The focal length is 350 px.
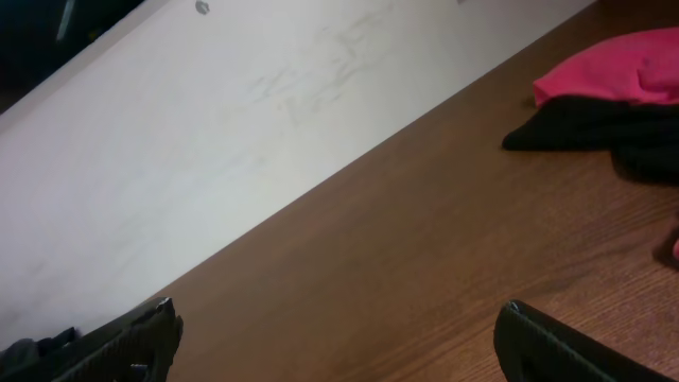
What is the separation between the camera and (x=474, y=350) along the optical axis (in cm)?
24.5

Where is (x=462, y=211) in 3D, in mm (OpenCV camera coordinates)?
(133, 23, 365)

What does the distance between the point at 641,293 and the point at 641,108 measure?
0.608 feet

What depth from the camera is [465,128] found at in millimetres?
494

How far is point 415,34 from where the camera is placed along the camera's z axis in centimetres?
55.7

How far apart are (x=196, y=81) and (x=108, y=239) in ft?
1.11

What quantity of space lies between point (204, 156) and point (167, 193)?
98mm

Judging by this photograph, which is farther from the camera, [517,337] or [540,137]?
[540,137]

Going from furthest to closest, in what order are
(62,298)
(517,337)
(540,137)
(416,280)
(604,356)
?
1. (62,298)
2. (540,137)
3. (416,280)
4. (517,337)
5. (604,356)

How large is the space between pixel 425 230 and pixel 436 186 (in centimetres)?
7.5

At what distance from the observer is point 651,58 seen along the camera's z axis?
1.079 ft

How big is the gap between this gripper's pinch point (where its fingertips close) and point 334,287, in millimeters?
303

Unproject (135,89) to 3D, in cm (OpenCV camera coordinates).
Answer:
(-31.4, -15.6, 53.3)

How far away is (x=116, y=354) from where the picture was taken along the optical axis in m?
0.07

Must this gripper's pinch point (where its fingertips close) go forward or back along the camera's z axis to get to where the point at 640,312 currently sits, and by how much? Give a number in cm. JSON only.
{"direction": "forward", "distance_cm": 11.2}

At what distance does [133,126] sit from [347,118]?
1.154 ft

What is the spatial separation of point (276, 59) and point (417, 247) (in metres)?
0.37

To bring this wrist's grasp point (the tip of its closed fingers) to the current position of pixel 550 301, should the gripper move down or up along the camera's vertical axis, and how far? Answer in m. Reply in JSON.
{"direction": "down", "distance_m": 0.045}

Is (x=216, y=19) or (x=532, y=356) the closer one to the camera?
(x=532, y=356)

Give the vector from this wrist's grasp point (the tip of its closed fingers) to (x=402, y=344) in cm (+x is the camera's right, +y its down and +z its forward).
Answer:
(5.5, 9.3, 18.8)

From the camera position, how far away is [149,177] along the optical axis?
591 mm

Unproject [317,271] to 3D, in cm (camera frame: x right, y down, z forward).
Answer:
(-2.3, 10.2, 43.1)

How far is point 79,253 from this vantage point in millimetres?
628

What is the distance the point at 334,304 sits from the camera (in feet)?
1.20

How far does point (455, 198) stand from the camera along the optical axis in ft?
1.27

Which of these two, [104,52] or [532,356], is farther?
[104,52]

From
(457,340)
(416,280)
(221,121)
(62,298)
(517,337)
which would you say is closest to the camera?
(517,337)
